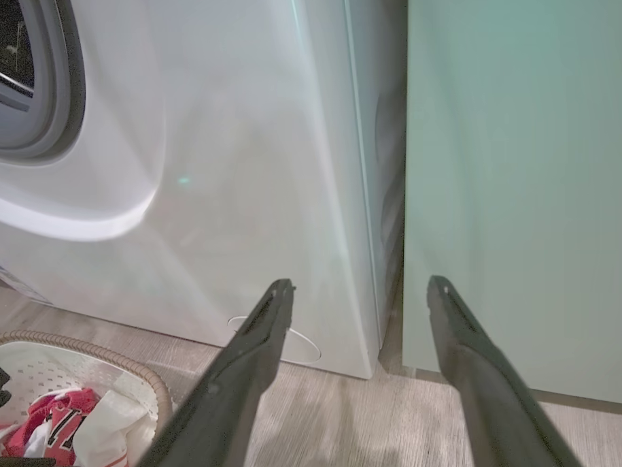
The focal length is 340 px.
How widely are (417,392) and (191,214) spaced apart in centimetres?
34.2

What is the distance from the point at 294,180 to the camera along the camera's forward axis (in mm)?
189

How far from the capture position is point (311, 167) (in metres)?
0.178

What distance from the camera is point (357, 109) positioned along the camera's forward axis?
0.168 meters

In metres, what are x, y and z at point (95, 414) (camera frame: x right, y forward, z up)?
(-0.249, 0.409, -0.209)

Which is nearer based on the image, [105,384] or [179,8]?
[179,8]

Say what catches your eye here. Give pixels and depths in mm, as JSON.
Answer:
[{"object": "pale green cabinet", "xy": [601, 192], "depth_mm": 136}, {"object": "washing machine", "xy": [194, 158], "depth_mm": 203}]

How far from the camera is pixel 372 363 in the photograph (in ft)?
1.227

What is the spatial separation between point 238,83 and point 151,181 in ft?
0.449

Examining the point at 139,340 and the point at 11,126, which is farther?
the point at 139,340

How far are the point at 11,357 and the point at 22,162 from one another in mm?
240

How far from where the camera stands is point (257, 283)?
0.971 ft

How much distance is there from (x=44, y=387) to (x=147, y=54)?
460 mm

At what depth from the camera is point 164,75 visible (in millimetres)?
166

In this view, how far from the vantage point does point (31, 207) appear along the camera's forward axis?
0.370 metres

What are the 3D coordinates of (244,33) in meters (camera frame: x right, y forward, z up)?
(-0.027, 0.137, 0.081)

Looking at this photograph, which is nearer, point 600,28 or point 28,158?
point 600,28

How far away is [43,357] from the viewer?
413 mm
